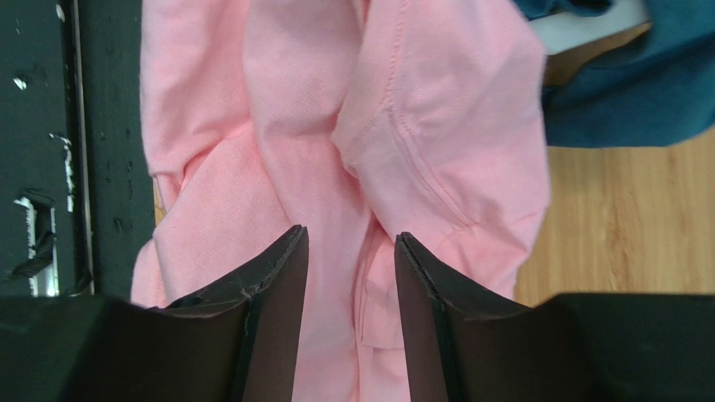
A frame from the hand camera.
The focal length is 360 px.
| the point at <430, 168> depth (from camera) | 16.7 cm. |
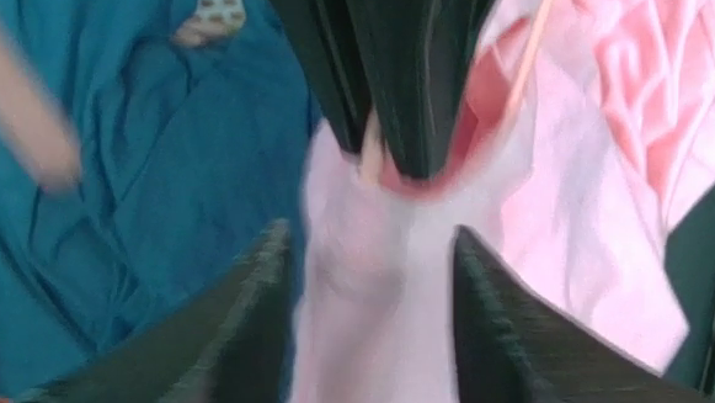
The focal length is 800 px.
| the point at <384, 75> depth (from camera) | 13.1 cm. |
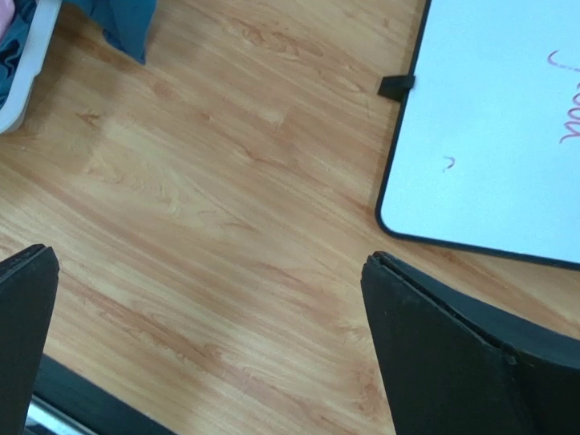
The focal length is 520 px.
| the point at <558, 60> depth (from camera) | 45.5 cm. |
